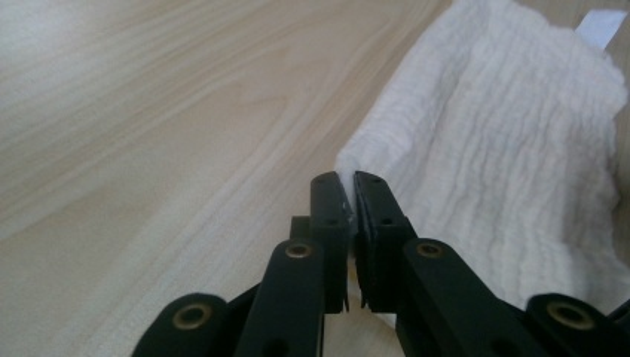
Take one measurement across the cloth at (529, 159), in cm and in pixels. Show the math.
True size ≈ 13.6 cm
Edges: (398, 69), (610, 215)
Size in pixels = √((610 - 398)² + (215 - 69)²) = 257 px
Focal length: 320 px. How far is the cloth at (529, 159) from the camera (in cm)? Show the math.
Distance from the camera = focal length × true size / size in pixels = 320 × 13.6 / 257 = 16.9 cm
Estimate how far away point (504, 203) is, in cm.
15.5
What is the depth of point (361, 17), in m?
0.214
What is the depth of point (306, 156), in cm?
14.8
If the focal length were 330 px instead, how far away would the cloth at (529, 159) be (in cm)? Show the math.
Distance from the camera = focal length × true size / size in pixels = 330 × 13.6 / 257 = 17.5 cm
